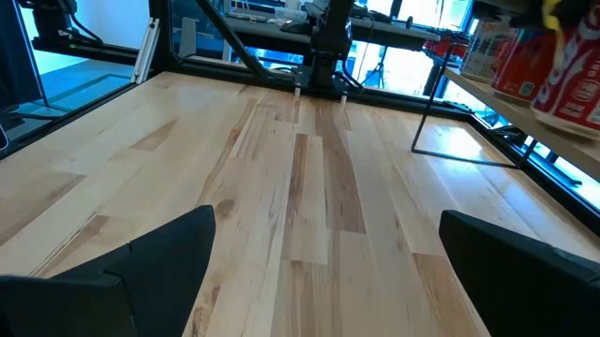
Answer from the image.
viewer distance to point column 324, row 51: 25.8 inches
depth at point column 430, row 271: 11.6 inches
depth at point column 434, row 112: 29.2 inches
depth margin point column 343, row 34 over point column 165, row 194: 11.4 inches
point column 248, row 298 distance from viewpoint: 9.4 inches
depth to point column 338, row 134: 21.5 inches
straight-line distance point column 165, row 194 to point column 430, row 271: 11.2 inches
